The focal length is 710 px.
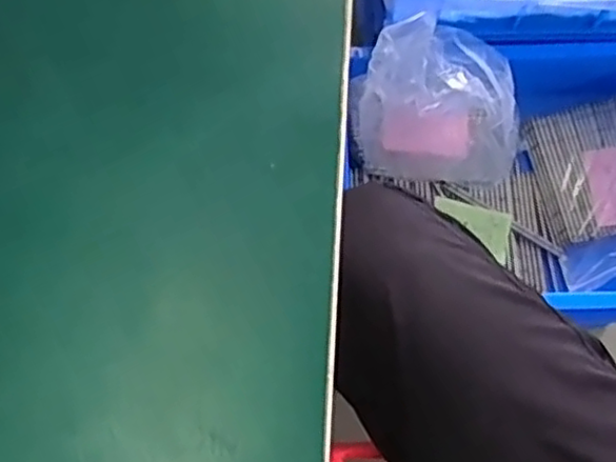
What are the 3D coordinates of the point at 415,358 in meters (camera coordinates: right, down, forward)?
(0.066, 0.078, 0.429)

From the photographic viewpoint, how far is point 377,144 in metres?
0.779

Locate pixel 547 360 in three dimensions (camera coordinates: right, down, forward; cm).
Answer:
(14.1, 7.7, 41.3)

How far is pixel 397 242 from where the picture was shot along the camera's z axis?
0.441 metres

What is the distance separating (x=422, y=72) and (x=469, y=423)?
1.205 ft

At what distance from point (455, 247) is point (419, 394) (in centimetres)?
9.5

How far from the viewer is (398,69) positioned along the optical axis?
661mm

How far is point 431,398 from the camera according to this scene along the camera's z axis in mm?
424

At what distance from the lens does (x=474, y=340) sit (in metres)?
0.416

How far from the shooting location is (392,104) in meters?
0.715

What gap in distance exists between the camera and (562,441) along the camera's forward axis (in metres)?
0.390

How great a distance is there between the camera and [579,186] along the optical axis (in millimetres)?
820

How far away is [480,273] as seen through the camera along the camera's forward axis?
44.2 cm

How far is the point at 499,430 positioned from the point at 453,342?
0.056 metres

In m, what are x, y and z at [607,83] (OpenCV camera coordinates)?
(0.354, -0.173, 0.829)

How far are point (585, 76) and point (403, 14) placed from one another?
0.245 m
